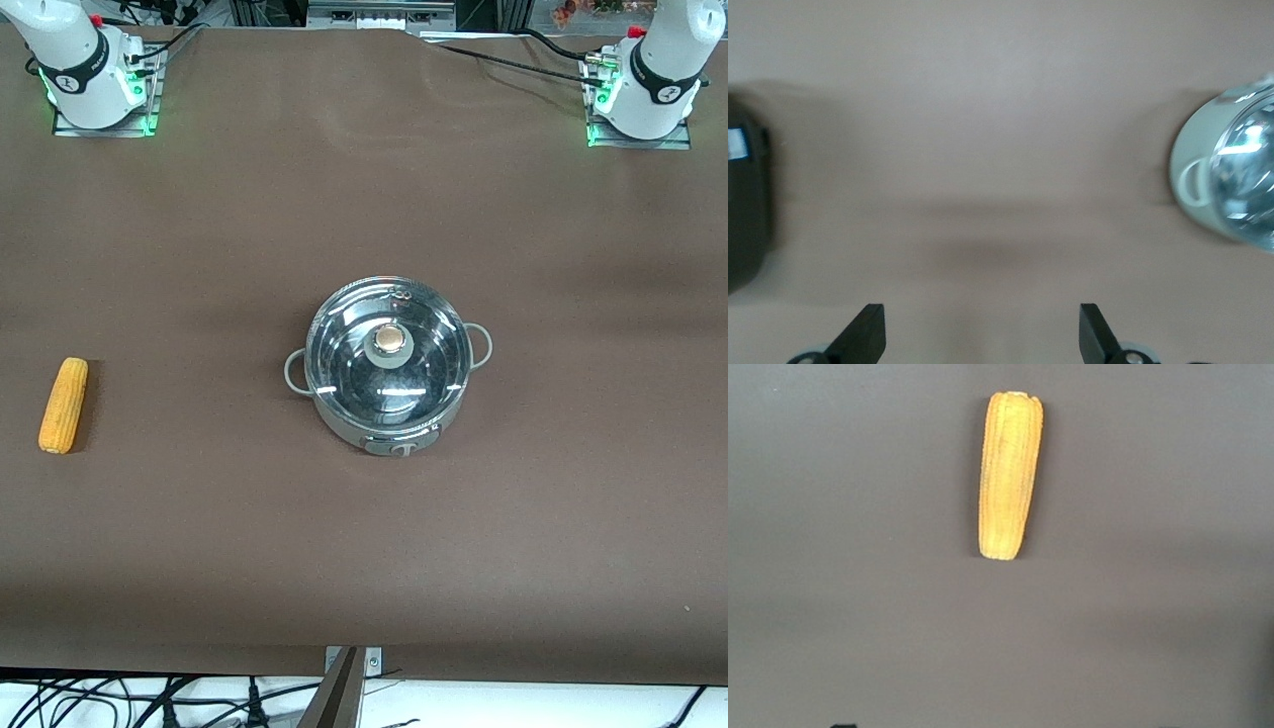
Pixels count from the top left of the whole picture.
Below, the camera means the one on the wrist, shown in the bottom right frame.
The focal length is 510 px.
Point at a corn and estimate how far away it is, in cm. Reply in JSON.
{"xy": [1009, 475], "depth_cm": 45.5}
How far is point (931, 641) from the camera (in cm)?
53.8
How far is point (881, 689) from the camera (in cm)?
55.0
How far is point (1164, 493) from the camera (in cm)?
50.7
